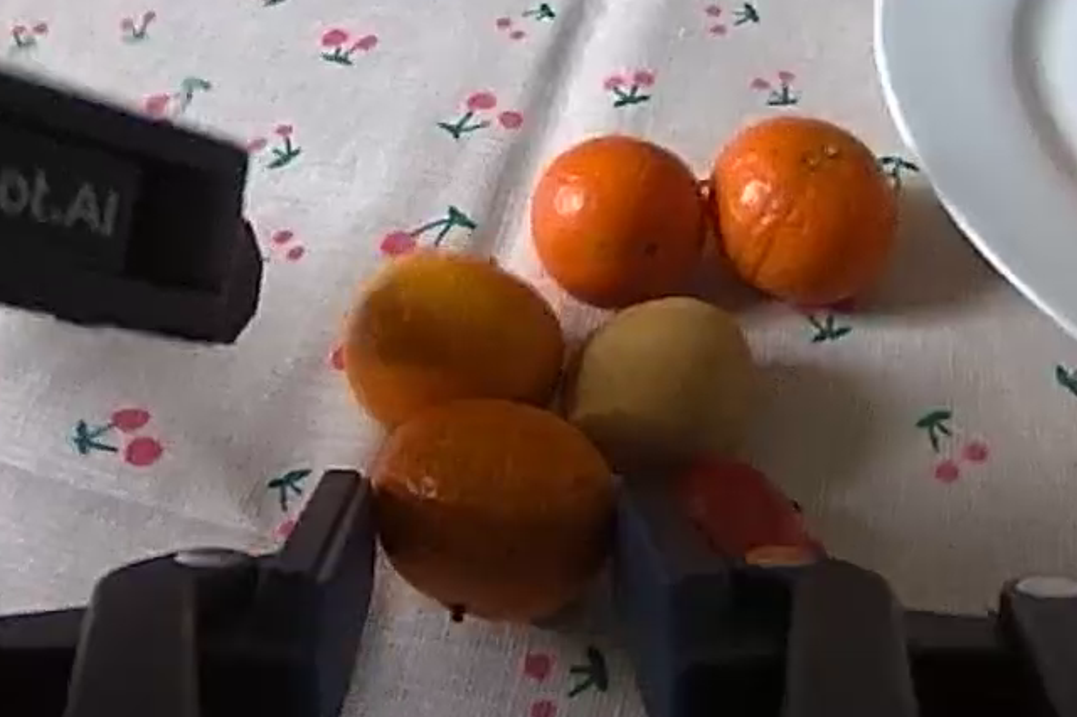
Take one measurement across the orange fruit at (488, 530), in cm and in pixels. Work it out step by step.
Actual size ≈ 2.6 cm
Edges: (480, 617), (501, 401)
Size in the image = √((501 − 480)² + (617 − 401)²) = 217 px
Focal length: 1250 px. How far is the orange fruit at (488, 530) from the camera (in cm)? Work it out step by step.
Depth = focal length × actual size ÷ size in the image = 1250 × 2.6 ÷ 217 = 15.0 cm
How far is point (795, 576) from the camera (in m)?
0.10
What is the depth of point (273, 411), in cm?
20.9
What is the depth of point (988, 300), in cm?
20.7
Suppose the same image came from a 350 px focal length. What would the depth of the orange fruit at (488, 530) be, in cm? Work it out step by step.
Depth = focal length × actual size ÷ size in the image = 350 × 2.6 ÷ 217 = 4.2 cm
